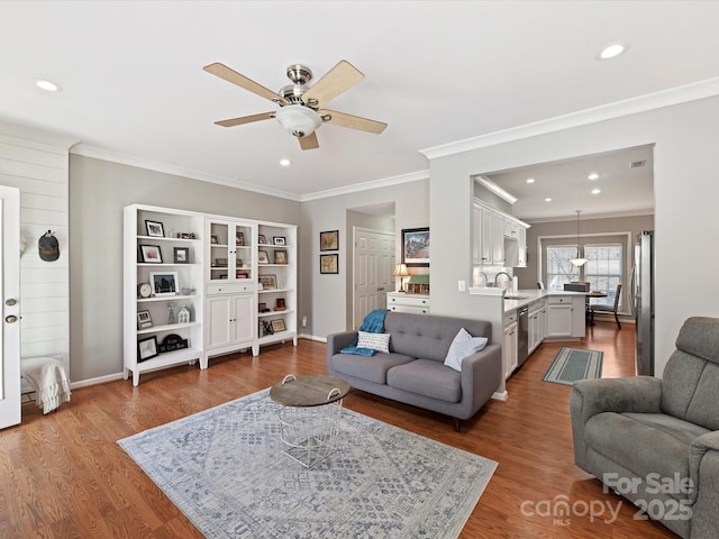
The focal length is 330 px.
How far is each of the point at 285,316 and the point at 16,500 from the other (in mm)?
3998

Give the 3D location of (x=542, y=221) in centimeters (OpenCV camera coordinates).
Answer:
(483, -126, 864)

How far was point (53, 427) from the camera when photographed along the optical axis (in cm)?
283

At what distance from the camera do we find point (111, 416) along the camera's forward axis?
3.04 meters

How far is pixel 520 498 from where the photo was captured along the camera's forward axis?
78.0 inches

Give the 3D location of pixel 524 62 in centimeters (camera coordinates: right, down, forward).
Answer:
(109, -137, 216)

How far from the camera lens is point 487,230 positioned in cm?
455

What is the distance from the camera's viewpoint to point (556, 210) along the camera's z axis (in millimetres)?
7391

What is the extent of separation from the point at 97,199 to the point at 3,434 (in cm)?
248

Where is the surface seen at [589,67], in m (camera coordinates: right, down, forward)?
(1.55, -1.36, 2.21)

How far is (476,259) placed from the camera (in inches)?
168

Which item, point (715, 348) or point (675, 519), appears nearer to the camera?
point (675, 519)

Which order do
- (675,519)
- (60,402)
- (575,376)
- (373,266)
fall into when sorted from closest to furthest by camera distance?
(675,519) → (60,402) → (575,376) → (373,266)

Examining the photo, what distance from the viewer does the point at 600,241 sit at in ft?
26.8

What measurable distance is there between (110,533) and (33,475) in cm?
99

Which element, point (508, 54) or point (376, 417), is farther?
point (376, 417)

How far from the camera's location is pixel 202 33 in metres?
1.88

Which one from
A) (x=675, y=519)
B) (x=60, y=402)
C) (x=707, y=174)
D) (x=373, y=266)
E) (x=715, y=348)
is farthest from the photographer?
(x=373, y=266)

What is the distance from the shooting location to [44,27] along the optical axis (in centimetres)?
185

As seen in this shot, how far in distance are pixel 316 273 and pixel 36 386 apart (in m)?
3.98

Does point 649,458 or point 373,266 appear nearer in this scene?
point 649,458

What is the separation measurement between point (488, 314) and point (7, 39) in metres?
4.18

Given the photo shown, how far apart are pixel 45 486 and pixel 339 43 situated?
3327 mm
